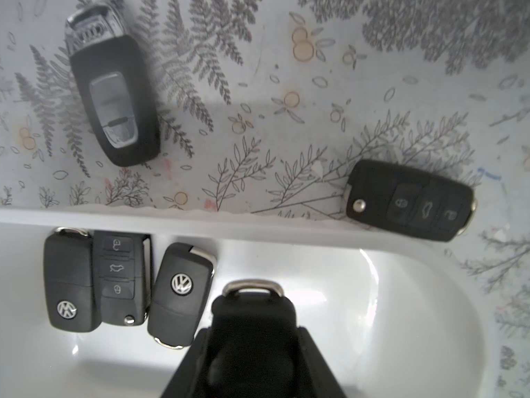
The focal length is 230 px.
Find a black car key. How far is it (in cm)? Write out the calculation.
Position in the image: (402, 200)
Endpoints: (348, 186), (471, 216)
Size in the image = sqrt((471 - 348)^2 + (216 - 186)^2) = 127 px
True size: about 6.7 cm
Depth = focal length * true size / size in the image = 230 * 6.7 / 127 = 12.1 cm
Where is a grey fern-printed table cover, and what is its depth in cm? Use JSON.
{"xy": [295, 88], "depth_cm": 13.3}
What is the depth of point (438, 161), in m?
0.13
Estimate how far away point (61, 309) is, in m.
0.15
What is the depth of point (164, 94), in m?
0.14
